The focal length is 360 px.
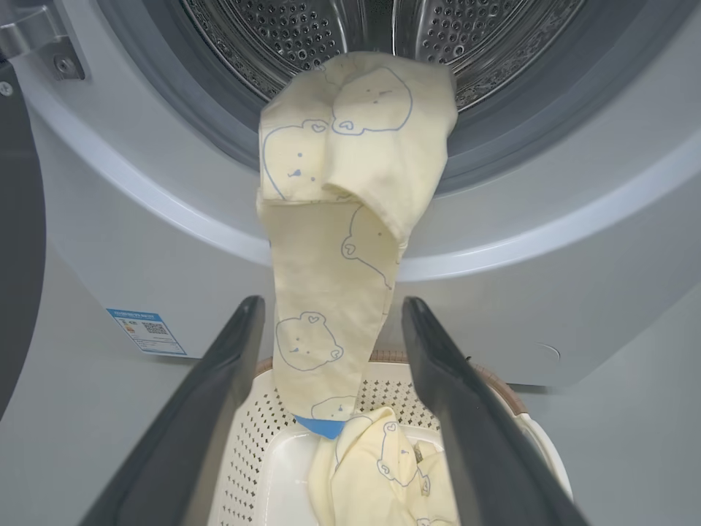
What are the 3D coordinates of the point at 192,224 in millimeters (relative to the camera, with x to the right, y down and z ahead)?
(-127, -31, 280)

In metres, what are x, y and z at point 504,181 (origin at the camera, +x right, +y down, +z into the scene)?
(0.113, -0.060, 0.264)

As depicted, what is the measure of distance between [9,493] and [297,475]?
34.1 centimetres

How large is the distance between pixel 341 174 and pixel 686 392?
60.0cm

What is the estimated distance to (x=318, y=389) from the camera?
1.229 feet

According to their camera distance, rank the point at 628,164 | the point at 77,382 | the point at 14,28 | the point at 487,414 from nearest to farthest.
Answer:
1. the point at 487,414
2. the point at 14,28
3. the point at 628,164
4. the point at 77,382

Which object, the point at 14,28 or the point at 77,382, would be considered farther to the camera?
the point at 77,382

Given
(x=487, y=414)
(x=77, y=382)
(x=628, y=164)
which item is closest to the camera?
(x=487, y=414)

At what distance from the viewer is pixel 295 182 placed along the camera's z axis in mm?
236

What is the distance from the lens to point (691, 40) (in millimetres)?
187

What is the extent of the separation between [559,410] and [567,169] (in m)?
0.365

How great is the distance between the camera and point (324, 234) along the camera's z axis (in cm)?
25.9

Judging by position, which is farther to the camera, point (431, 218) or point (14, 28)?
point (431, 218)

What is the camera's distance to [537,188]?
26.6 cm

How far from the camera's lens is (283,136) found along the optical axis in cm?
22.8

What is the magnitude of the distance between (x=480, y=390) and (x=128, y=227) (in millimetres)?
291

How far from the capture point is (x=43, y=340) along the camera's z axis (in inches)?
19.35

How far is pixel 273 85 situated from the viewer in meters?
0.301

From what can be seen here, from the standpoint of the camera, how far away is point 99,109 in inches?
8.72

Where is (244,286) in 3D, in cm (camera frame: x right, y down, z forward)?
(-9.9, 2.2, 33.2)

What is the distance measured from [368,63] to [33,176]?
23.7cm

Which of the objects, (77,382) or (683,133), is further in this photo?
(77,382)

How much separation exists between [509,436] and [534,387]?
50.5cm
